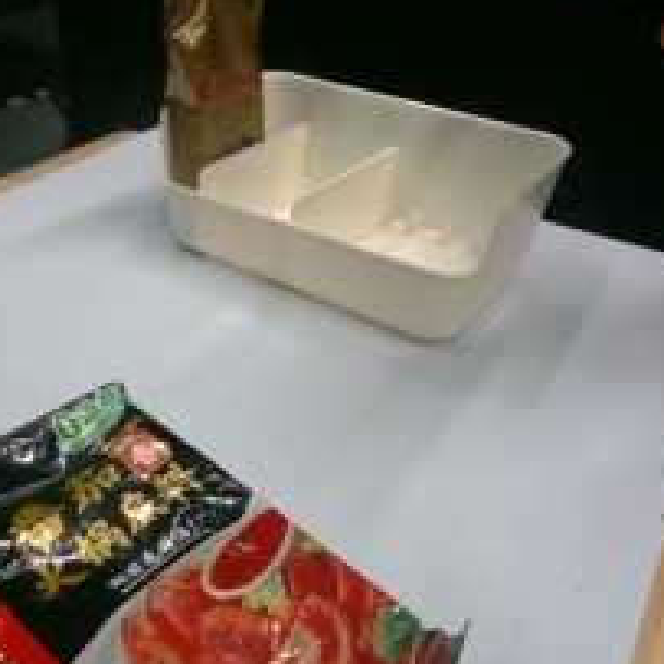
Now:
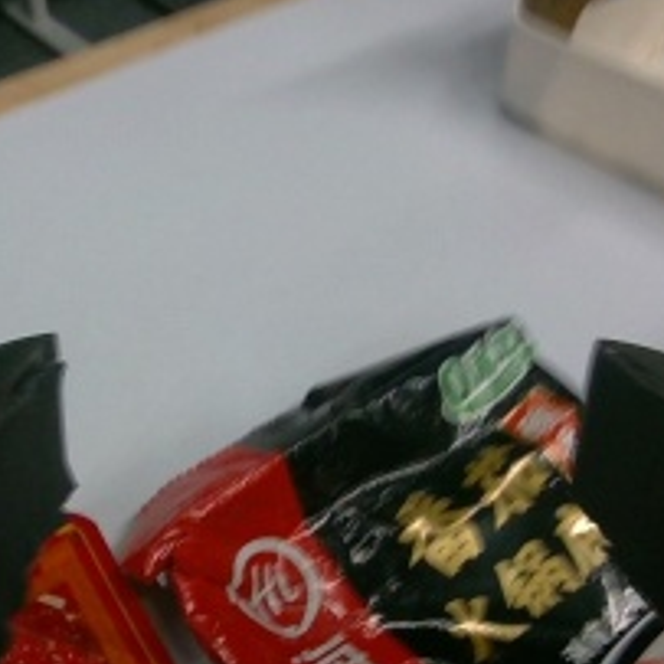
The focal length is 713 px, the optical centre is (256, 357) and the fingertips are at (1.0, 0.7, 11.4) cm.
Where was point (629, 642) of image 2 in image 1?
[156, 568]
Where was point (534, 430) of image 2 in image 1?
[121, 448]
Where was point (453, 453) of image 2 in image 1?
[64, 473]
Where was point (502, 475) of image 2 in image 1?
[89, 480]
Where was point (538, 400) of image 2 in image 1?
[129, 429]
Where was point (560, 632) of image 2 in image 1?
[111, 571]
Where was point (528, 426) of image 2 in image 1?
[119, 447]
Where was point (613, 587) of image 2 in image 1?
[152, 538]
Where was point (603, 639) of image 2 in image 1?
[139, 570]
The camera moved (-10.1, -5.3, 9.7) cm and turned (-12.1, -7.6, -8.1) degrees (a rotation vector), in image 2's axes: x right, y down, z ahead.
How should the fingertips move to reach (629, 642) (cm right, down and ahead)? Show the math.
In image 1: (156, 568)
Lens distortion: small
Corrected for the turn = (156, 568) rotated by (12.1, 7.6, 8.1) degrees = (236, 402)
Shift in x = 236 - 629 = -393 px
Pixels from centre = 236 - 256 = -20 px
Depth = (focal length · move right - pixels from centre · move ahead) / shift = (713 · (-10.1) - (-20) · 9.7) / (-393) = (-7201.3 - (-194)) / (-393) = -7007.3 / (-393) = 17.8 cm
Right of the camera = (x - centre x) · depth / focal length = (629 - 256) · 17.8 / 713 = 9.3 cm
Down from the camera = (y - centre y) · depth / focal length = (642 - 357) · 17.8 / 713 = 7.1 cm
From the fingertips = (right, down, depth) - fingertips = (9.3, 7.1, 17.8) - (1.0, 0.7, 11.4) = (8.3, 6.4, 6.4) cm
Between the fingers? no
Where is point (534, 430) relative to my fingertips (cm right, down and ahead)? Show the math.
In image 1: (121, 448)
Lens distortion: small
Corrected for the turn = (121, 448) rotated by (12.1, 7.6, 8.1) degrees = (217, 284)
Shift in x = 217 - 534 = -317 px
Pixels from centre = 217 - 256 = -39 px
Depth = (focal length · move right - pixels from centre · move ahead) / shift = (713 · (-10.1) - (-39) · 9.7) / (-317) = (-7201.3 - (-378.3)) / (-317) = -6823 / (-317) = 21.5 cm
Right of the camera = (x - centre x) · depth / focal length = (534 - 256) · 21.5 / 713 = 8.4 cm
Down from the camera = (y - centre y) · depth / focal length = (430 - 357) · 21.5 / 713 = 2.2 cm
From the fingertips = (right, down, depth) - fingertips = (8.4, 2.2, 21.5) - (1.0, 0.7, 11.4) = (7.4, 1.5, 10.1) cm
Between the fingers? no
